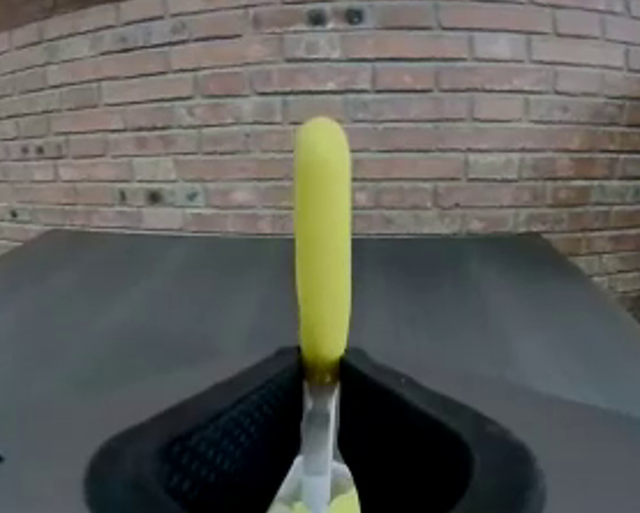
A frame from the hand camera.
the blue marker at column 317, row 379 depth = blue marker not found
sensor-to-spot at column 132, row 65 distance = 62.0 cm
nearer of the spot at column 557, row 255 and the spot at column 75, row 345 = the spot at column 75, row 345
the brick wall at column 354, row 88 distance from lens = 60.5 cm
